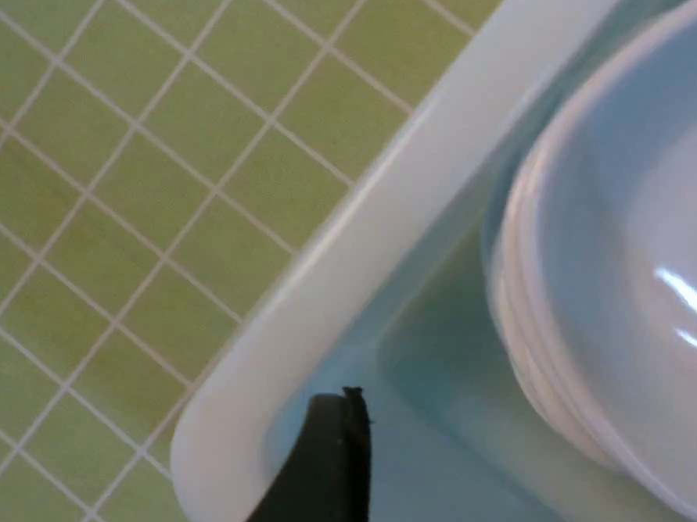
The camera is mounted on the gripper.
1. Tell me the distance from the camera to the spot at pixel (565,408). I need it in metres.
The spot at pixel (565,408) sits about 0.172 m away.
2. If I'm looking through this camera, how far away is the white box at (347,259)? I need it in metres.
0.160 m.
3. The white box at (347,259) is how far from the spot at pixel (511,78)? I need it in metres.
~0.052 m
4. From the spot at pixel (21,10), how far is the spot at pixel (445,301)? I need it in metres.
Somewhere around 0.231 m.
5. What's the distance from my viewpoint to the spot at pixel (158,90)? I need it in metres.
The depth is 0.312 m.
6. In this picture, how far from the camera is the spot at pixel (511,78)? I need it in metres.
Maybe 0.155 m.
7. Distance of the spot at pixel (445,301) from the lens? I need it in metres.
About 0.301 m from the camera.
